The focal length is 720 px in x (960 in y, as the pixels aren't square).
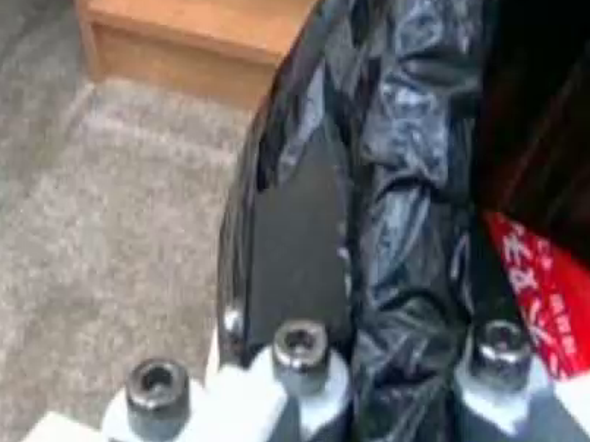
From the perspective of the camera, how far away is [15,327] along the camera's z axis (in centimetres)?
55.6

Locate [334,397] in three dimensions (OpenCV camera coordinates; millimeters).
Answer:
(5, 17, 92)

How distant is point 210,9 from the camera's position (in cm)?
67.0

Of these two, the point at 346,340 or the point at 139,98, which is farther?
the point at 139,98

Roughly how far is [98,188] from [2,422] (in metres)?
0.19

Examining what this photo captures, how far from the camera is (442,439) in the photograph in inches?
3.62

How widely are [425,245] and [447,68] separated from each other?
0.80 inches

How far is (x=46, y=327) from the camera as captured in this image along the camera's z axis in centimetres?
55.6

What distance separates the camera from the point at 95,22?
2.277 feet

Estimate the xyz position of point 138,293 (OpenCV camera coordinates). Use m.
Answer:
(-0.125, 0.043, 0.572)

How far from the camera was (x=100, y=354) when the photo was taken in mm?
539

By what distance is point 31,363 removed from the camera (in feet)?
1.76

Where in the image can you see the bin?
(419,90)

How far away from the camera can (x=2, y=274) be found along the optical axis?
0.58m
